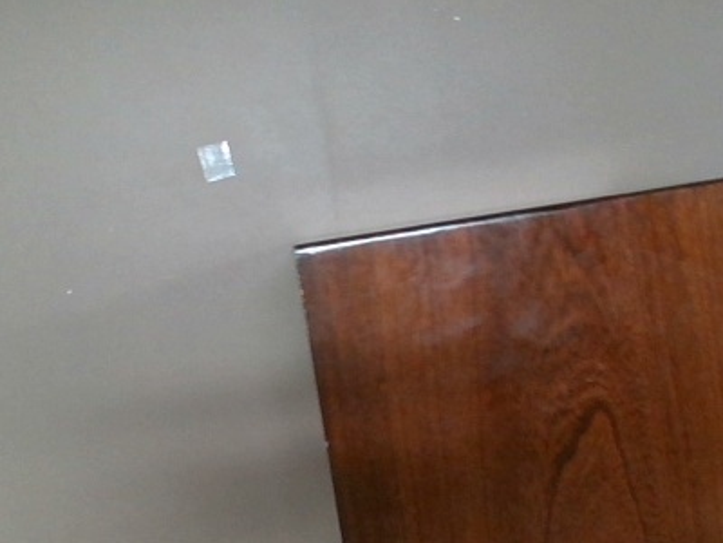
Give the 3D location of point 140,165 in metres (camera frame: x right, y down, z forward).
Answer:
(-0.184, -0.087, 0.578)

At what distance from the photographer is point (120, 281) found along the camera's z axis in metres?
0.582

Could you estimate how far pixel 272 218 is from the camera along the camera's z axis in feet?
1.931

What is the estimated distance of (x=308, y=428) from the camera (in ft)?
1.970

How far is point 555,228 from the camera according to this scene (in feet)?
1.285

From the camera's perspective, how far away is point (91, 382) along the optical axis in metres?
0.585

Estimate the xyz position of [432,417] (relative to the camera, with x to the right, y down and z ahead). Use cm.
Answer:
(4.0, 8.2, 39.3)

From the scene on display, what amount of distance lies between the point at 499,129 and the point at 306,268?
0.934 ft

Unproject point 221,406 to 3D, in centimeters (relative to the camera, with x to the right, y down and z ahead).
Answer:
(-12.1, 11.7, 59.4)

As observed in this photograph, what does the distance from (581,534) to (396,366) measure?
0.149 metres

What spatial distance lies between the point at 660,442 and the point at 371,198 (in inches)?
11.67

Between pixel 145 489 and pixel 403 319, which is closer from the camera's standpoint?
pixel 403 319

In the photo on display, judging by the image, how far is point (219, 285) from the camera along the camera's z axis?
0.588 meters

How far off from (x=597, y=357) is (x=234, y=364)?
31.2 centimetres

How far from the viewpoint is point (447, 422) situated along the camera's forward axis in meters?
0.394

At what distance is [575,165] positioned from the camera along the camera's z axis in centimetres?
60.5

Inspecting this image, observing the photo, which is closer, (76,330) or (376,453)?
(376,453)

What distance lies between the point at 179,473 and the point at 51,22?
390 mm

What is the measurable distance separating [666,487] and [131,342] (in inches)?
16.49

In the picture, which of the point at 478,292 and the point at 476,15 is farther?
the point at 476,15

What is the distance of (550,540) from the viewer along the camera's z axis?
0.403 meters
